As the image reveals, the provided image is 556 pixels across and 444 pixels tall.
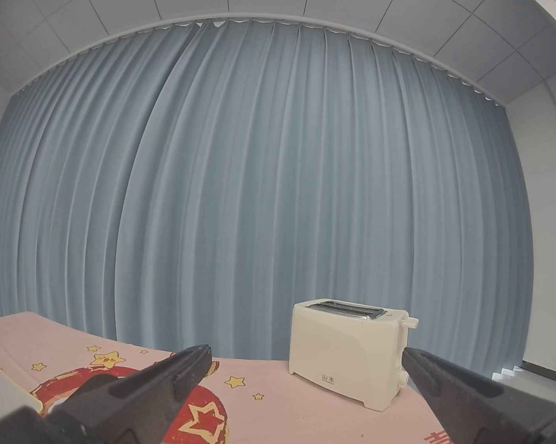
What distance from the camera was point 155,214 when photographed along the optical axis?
0.98 m

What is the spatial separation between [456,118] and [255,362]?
6.473 feet

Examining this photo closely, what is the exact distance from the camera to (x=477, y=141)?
1.10 metres

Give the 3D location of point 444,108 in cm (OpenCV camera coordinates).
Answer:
(121.8, -93.3, 115.2)

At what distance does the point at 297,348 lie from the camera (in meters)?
0.36

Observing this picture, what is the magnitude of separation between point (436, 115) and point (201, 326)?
6.535 ft

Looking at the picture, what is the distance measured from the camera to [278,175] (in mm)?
1017

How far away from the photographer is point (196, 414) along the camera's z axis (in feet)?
0.73

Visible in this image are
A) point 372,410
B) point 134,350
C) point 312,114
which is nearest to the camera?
point 372,410

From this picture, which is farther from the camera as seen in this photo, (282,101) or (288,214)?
(282,101)

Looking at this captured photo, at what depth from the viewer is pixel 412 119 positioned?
111.3 centimetres

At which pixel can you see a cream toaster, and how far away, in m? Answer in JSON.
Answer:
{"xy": [348, 348], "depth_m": 0.283}

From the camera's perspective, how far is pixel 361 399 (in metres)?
0.24

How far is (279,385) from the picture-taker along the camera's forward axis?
0.32m

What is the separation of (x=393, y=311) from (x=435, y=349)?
3.568 ft

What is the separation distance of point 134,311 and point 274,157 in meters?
1.07

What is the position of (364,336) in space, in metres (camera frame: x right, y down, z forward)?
(0.135, 0.182, 0.271)

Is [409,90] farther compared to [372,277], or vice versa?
[409,90]
